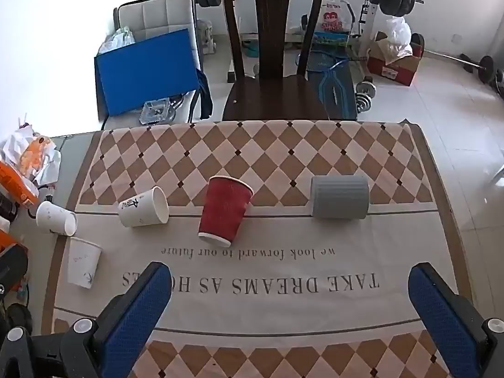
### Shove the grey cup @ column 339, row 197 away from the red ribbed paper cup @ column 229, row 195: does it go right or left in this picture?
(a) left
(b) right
b

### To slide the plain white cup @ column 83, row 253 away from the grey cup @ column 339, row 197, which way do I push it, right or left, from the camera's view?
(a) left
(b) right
a

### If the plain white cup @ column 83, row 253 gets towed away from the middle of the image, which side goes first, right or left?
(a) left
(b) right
a

